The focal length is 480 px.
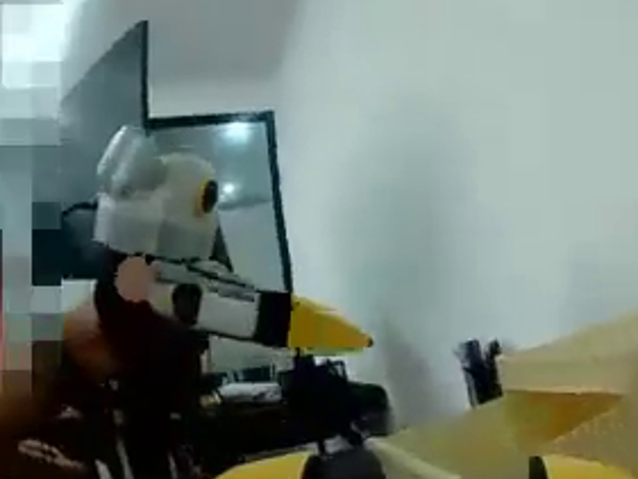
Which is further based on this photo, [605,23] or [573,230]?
[573,230]

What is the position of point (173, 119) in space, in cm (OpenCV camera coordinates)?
(-89.2, -69.8, 272.2)

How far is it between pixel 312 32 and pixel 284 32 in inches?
17.44

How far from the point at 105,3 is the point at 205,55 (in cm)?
64.8

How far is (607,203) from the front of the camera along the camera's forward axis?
1.692 feet

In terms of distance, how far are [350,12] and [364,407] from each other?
122.3 cm

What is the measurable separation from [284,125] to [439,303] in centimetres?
172.9

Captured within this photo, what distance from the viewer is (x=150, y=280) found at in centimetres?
25.2

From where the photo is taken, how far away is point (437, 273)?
0.993 meters

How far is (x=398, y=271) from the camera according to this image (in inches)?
47.15

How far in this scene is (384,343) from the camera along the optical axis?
4.429 ft

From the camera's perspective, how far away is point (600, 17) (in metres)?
0.481

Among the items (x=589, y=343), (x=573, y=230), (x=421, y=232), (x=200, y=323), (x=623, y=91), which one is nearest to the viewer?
(x=200, y=323)

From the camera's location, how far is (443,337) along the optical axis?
0.993 m

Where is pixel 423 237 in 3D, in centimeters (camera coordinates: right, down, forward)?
(23.0, -0.5, 104.4)

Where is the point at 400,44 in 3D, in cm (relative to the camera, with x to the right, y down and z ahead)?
(17.8, -46.6, 106.5)

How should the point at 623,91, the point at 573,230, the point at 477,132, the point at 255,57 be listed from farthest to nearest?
the point at 255,57 > the point at 477,132 > the point at 573,230 > the point at 623,91

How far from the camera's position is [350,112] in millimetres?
1454

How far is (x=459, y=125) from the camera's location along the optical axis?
0.849 m

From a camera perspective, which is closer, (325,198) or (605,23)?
(605,23)

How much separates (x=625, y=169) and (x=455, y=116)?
42.2cm

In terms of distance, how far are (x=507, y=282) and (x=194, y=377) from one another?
32.04 inches

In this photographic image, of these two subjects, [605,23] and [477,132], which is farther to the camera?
[477,132]
